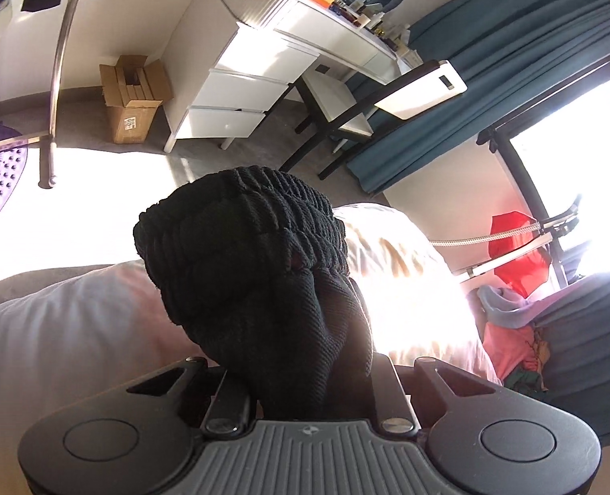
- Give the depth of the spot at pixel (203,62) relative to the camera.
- I'd say 82 cm.
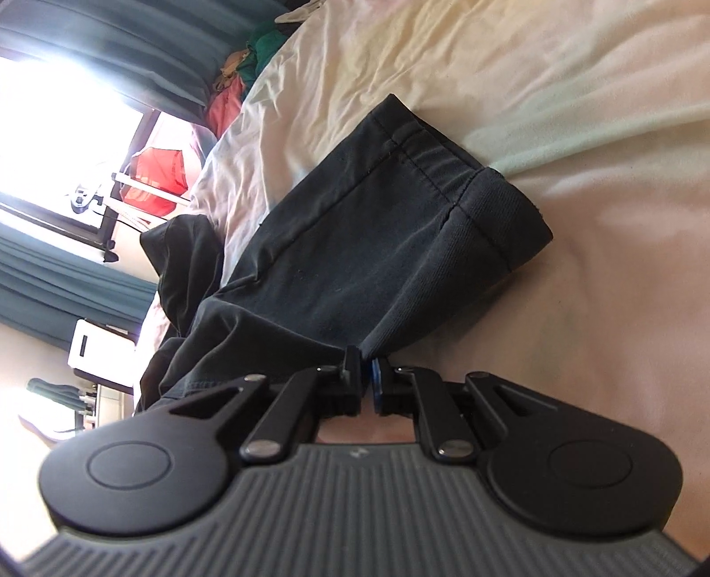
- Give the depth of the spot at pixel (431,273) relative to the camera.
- I'd say 14 cm.
